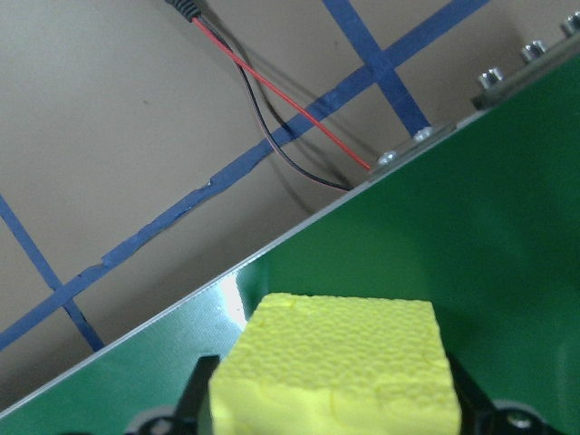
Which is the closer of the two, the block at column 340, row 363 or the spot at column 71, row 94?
the block at column 340, row 363

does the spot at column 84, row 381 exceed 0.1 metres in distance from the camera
yes

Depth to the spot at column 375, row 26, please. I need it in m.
0.196 metres

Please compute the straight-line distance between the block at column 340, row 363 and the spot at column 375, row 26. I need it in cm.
15.4 centimetres

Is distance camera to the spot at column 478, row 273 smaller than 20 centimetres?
yes

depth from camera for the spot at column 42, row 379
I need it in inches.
11.3 inches

